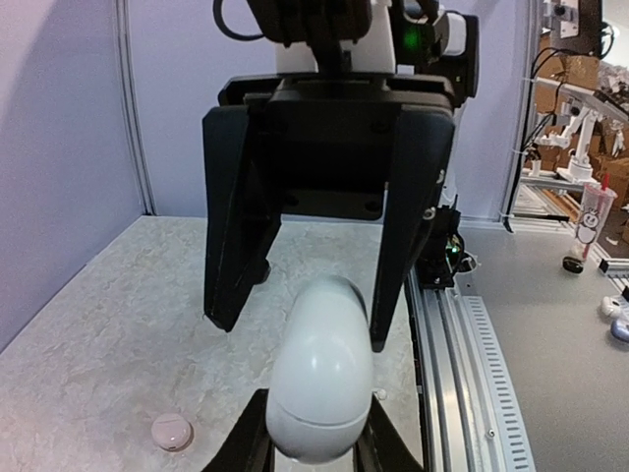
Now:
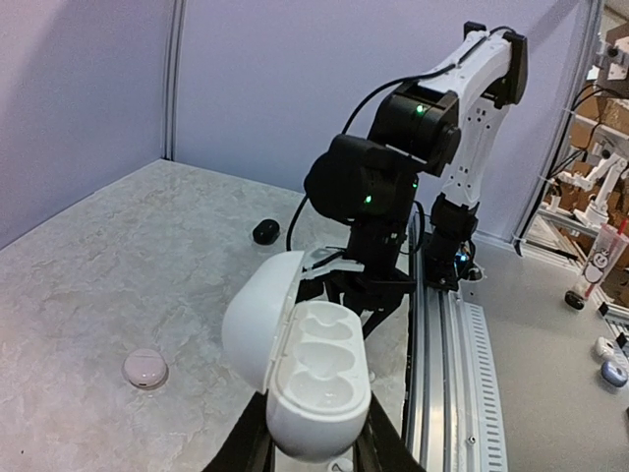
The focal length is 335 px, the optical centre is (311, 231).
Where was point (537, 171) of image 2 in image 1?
[509, 147]
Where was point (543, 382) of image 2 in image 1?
[553, 357]
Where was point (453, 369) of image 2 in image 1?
[462, 367]
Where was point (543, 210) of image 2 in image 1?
[526, 178]
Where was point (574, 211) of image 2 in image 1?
[557, 170]
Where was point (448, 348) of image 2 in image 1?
[454, 347]
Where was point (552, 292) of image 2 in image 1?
[549, 262]
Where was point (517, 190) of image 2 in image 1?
[494, 169]
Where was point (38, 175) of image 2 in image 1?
[29, 262]
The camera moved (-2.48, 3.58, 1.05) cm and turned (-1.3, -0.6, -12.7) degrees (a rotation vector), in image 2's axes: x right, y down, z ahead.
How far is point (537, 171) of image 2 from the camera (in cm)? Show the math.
Match in image 1: (509, 147)
Lens distortion: too large to triangulate
Estimated depth: about 69.8 cm
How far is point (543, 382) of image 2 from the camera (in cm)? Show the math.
Match in image 1: (553, 357)
Lens distortion: too large to triangulate
Estimated depth: about 39.7 cm
